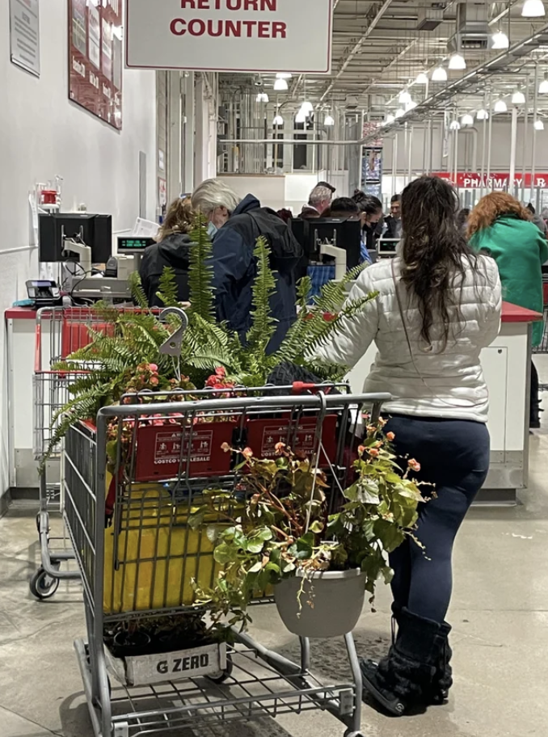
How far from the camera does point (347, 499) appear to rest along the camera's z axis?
2.24m

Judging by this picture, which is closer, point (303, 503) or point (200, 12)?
point (303, 503)

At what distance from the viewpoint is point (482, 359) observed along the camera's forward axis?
16.0 feet

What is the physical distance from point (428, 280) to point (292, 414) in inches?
30.5

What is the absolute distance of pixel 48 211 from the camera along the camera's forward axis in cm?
541

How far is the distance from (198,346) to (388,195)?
2752 centimetres

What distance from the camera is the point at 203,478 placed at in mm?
2168

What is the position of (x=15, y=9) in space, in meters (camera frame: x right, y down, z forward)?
(-1.30, -1.80, 4.79)

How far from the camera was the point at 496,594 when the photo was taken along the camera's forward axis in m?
3.84

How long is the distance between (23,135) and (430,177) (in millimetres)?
2893

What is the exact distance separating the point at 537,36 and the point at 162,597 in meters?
12.0

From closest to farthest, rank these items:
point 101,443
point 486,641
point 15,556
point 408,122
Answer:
point 101,443 → point 486,641 → point 15,556 → point 408,122

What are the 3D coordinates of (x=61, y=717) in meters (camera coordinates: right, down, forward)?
(-0.62, 1.02, 2.80)

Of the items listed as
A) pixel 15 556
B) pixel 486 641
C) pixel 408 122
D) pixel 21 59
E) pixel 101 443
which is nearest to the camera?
pixel 101 443

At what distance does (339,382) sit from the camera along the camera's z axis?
7.68 ft

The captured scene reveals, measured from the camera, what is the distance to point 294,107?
28.3 meters

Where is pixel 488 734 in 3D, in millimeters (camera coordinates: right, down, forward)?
(612, 1046, 2727)

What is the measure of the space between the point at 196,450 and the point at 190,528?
20 cm

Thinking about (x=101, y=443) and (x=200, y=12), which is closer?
(x=101, y=443)

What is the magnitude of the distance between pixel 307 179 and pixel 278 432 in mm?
23246

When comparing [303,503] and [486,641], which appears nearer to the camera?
[303,503]

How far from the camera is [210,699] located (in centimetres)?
282

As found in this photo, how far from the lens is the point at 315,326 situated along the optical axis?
8.04 feet
